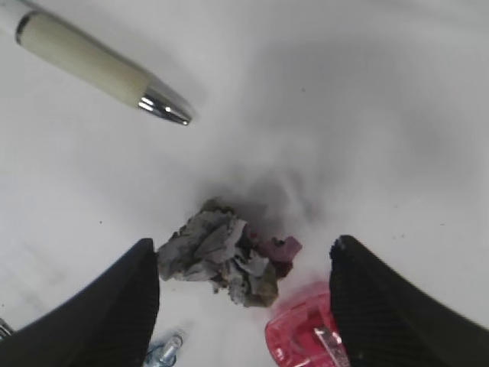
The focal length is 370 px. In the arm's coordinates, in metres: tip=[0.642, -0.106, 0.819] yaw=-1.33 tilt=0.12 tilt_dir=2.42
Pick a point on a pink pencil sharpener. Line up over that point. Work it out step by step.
Pink pencil sharpener: at (302, 332)
Going straight down, the gripper lands at: (243, 234)
Gap right in the image ≈ 0.023 m
Gap up in the image ≈ -0.045 m
Image right, in the arm's axes = (cos(yaw), sin(yaw)) = (cos(-1.33), sin(-1.33)) = (0.238, -0.971)
Image up, in the arm's axes = (-sin(yaw), cos(yaw)) = (0.971, 0.238)
Move = gap right × image right + gap up × image up = 0.023 × (0.238, -0.971) + (-0.045) × (0.971, 0.238) = (-0.038, -0.033) m
Target = tip + move = (0.642, -0.106) + (-0.038, -0.033) = (0.604, -0.139) m
Distance to move = √((-0.038)² + (-0.033)²) = 0.050 m
Already lined up (within 0.02 m)? 0.050 ≥ 0.02, so no
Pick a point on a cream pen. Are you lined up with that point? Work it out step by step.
Cream pen: at (98, 73)
Going straight down, the gripper lands at: (243, 234)
Gap right in the image ≈ -0.045 m
Gap up in the image ≈ 0.050 m
Image right, in the arm's axes = (cos(yaw), sin(yaw)) = (cos(-1.33), sin(-1.33)) = (0.238, -0.971)
Image up, in the arm's axes = (-sin(yaw), cos(yaw)) = (0.971, 0.238)
Move = gap right × image right + gap up × image up = -0.045 × (0.238, -0.971) + 0.050 × (0.971, 0.238) = (0.038, 0.056) m
Target = tip + move = (0.642, -0.106) + (0.038, 0.056) = (0.680, -0.050) m
Distance to move = √(0.038² + 0.056²) = 0.068 m
Lined up (within 0.02 m)? 0.068 ≥ 0.02, so no
